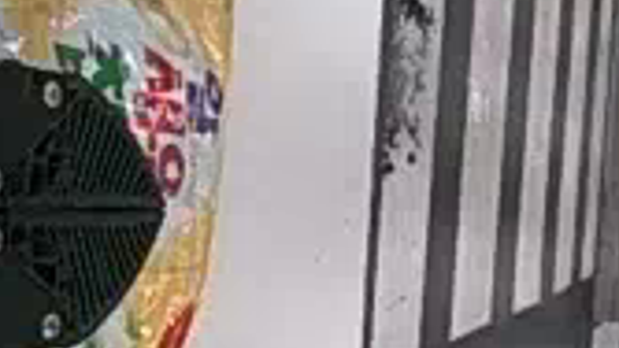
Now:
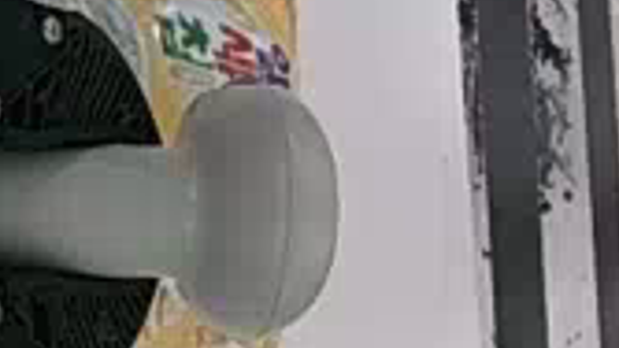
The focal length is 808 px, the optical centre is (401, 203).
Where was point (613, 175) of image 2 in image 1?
[456, 143]
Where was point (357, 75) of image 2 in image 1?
[269, 86]
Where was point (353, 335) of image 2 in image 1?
out of view
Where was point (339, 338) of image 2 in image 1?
out of view
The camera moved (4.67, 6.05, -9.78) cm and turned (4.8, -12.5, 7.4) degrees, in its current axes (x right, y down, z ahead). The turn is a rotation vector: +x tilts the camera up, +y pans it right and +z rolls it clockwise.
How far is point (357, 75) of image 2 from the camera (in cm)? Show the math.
Same point in image 1: (269, 86)
Lens distortion: small
With the camera's turn undone = (269, 86) rotated by (-4.8, 12.5, -7.4) degrees = (437, 162)
Parallax in y = 162 − 75 = 87 px
Pixels from centre = 162 − 203 = -41 px
Depth = (focal length × move down − pixels from centre × move ahead) / parallax = (808 × 6.05 − (-41) × (-9.78)) / 87 = (4888.4 − 400.98) / 87 = 4487.42 / 87 = 51.6 cm
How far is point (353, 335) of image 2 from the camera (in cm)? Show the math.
Same point in image 1: out of view, so can't triangulate
Depth ≈ 48.9 cm
